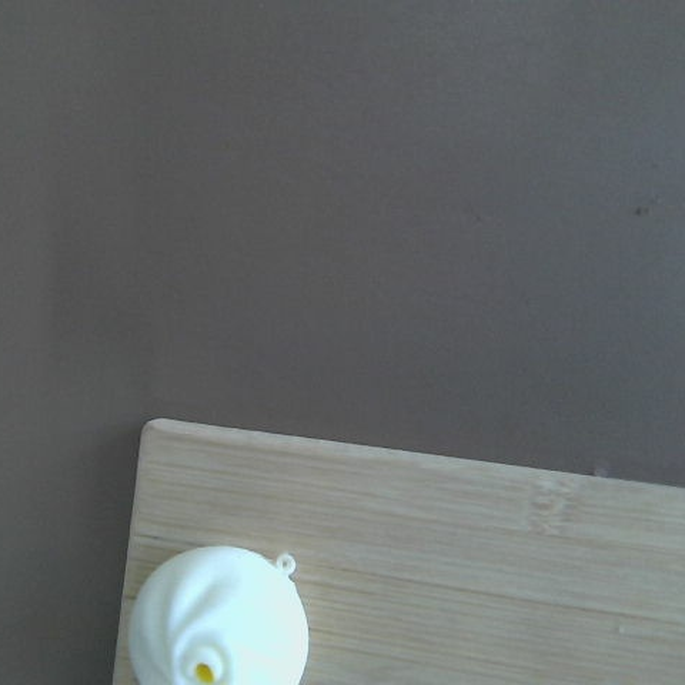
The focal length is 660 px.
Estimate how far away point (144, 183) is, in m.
0.26
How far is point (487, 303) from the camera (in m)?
0.24
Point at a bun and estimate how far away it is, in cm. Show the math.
Location: (223, 621)
Endpoints: (130, 615), (306, 615)
Apparent span = 306 - 130 = 176 px
True span: about 5.8 cm
Depth = focal length * true span / apparent span = 660 * 5.8 / 176 = 21.8 cm
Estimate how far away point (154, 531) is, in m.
0.24
